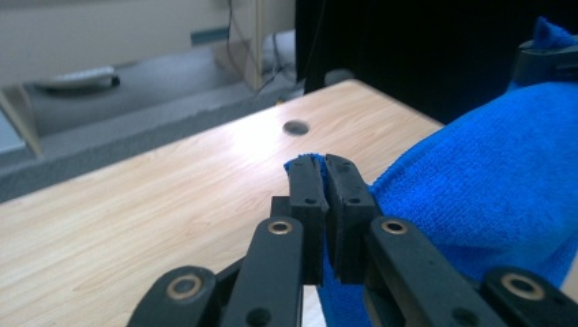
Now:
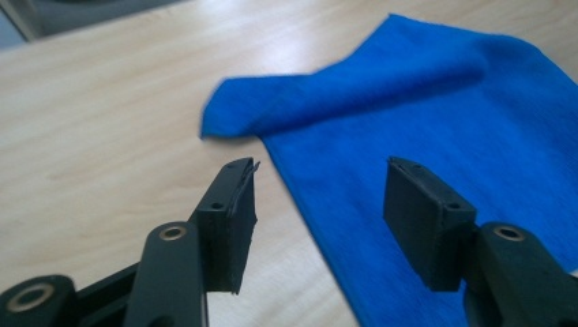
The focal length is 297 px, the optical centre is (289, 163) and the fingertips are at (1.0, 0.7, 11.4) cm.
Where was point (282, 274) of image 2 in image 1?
out of view
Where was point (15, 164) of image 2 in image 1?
[50, 280]
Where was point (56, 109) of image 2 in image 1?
[77, 237]
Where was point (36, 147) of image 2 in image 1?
[63, 267]
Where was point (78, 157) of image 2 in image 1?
[93, 273]
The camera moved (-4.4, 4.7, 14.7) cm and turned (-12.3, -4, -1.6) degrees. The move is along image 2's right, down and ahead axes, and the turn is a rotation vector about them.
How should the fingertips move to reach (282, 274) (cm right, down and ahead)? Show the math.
Match in image 1: out of view, so can't triangulate
Depth ≈ 16.9 cm
Right of the camera = (x - centre x) × depth / focal length = (282 - 289) × 16.9 / 297 = -0.4 cm
Down from the camera = (y - centre y) × depth / focal length = (274 - 163) × 16.9 / 297 = 6.3 cm
Offset = (right, down, depth) - fingertips = (-0.4, 6.3, 16.9) - (1.0, 0.7, 11.4) = (-1.4, 5.6, 5.5) cm
Is that point where the fingertips would close? no
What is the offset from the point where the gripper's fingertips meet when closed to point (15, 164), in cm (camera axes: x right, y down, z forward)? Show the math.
Match in image 1: (50, 280)
Lens distortion: small
With the camera's turn undone = (50, 280) rotated by (12.3, 4, 1.6) degrees = (92, 202)
Parallax in x = 92 - 15 = 77 px
Pixels from centre = 92 - 289 = -197 px
Depth = (focal length × move right - pixels from centre × move ahead) / parallax = (297 × (-4.4) - (-197) × 14.7) / 77 = (-1306.8 - (-2895.9)) / 77 = 1589.1 / 77 = 20.6 cm
Right of the camera ≈ -19.2 cm
Down from the camera ≈ 0.0 cm
Offset = (right, down, depth) - fingertips = (-19.2, 0.0, 20.6) - (1.0, 0.7, 11.4) = (-20.2, -0.7, 9.2) cm
Is that point where the fingertips would close? no
